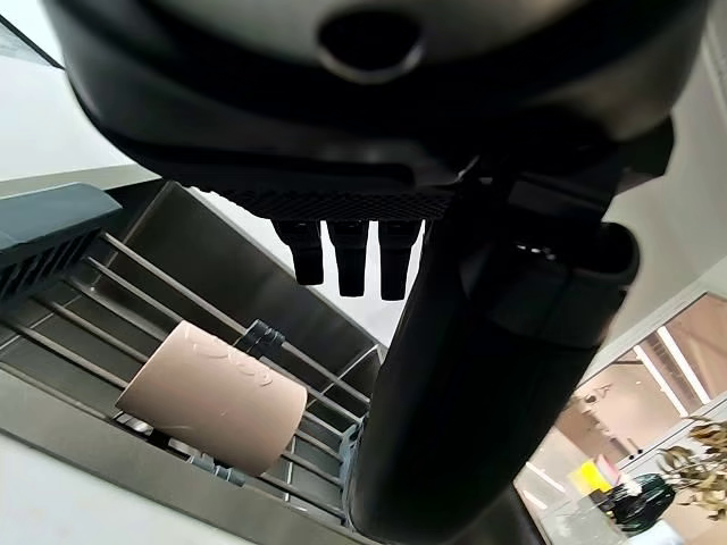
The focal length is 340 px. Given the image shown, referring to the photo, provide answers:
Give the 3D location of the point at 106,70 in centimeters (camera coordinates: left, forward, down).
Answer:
(3.5, 4.4, -2.7)

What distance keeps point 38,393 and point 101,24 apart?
200 mm

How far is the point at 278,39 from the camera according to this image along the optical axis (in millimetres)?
40

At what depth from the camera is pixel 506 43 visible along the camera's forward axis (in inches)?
1.59

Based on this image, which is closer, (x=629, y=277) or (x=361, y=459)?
(x=629, y=277)

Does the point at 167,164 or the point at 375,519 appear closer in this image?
the point at 167,164

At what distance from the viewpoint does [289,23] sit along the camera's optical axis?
1.54 inches

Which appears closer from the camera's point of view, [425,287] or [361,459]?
[425,287]

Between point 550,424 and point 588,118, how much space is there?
2.33 inches

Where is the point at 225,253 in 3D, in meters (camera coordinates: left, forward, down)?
(0.238, 0.531, -0.047)

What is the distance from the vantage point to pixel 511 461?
7.6 cm

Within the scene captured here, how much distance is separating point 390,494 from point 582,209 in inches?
3.07

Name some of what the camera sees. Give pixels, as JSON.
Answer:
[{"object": "cup", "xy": [210, 395]}]

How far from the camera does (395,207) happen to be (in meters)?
0.07

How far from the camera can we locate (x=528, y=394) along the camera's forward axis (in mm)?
67

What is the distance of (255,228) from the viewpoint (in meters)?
0.76

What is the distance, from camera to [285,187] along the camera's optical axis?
0.198 ft
